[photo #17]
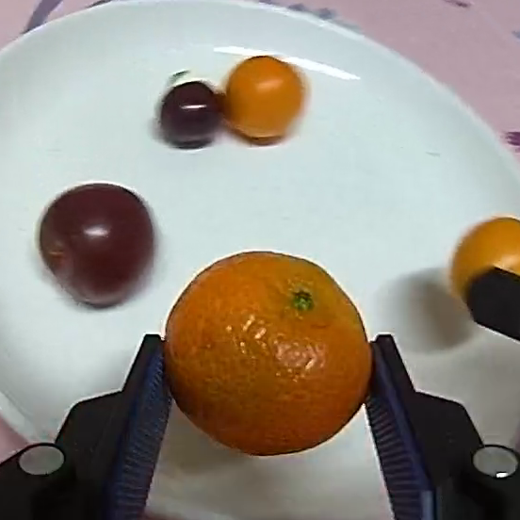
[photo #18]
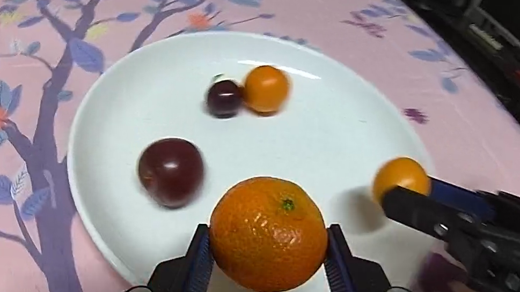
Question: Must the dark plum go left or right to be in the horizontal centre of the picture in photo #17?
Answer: Right

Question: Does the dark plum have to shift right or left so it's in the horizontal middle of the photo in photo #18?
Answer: Right

